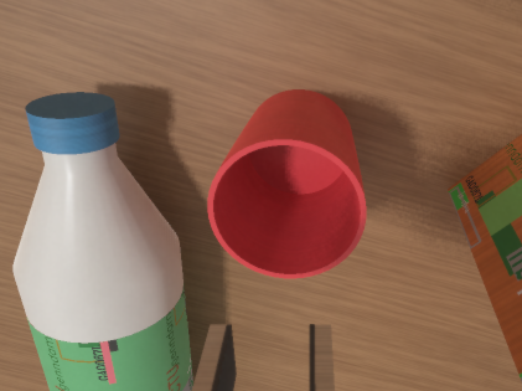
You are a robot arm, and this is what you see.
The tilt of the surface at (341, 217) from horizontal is 87°.
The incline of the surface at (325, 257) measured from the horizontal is 88°.
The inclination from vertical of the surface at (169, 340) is 23°.
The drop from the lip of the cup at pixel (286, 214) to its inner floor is 5.6 cm.
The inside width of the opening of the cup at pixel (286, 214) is 4.9 cm.
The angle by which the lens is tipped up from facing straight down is 29°.
